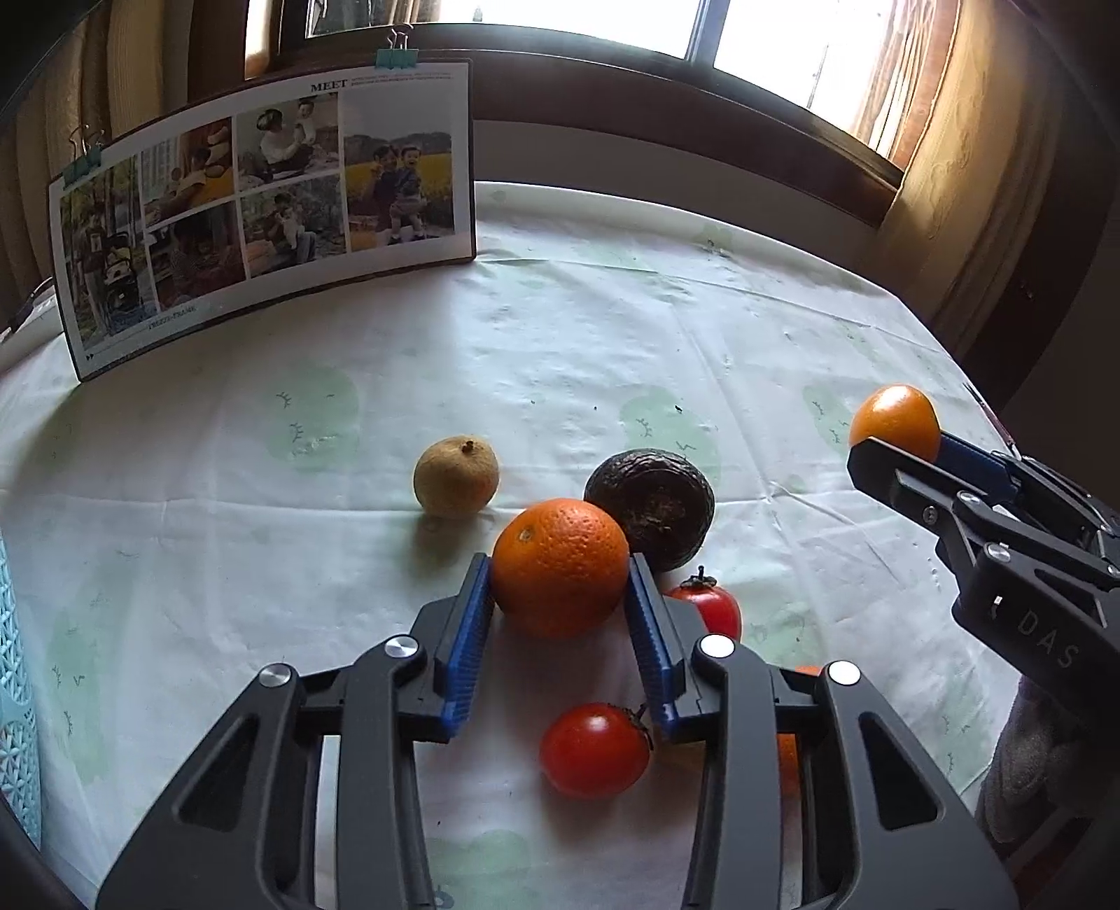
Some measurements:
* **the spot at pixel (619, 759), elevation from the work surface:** 2.0 centimetres
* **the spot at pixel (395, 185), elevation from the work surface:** 5.3 centimetres
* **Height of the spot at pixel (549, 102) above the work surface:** 8.6 centimetres
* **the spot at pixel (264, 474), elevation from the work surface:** 0.0 centimetres
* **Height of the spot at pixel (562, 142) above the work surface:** 2.7 centimetres
